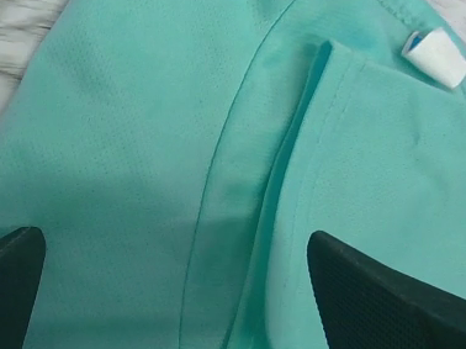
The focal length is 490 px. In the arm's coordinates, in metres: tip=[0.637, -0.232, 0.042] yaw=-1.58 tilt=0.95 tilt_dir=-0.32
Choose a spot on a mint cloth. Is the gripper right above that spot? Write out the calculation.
Mint cloth: at (125, 130)
Where the gripper would land: (153, 237)
Offset right in the picture ≈ -0.011 m
Offset up in the picture ≈ 0.035 m
Picture right, in the arm's axes = (cos(yaw), sin(yaw)) = (cos(-1.58), sin(-1.58)) = (-0.009, -1.000)
Picture up, in the arm's axes = (-sin(yaw), cos(yaw)) = (1.000, -0.009)
Move = offset right × picture right + offset up × picture up = -0.011 × (-0.009, -1.000) + 0.035 × (1.000, -0.009) = (0.035, 0.011) m
Goal = tip + move = (0.637, -0.232) + (0.035, 0.011) = (0.672, -0.221) m
Length of the move = √(0.035² + 0.011²) = 0.037 m
Lined up (within 0.02 m)? 0.037 ≥ 0.02, so no
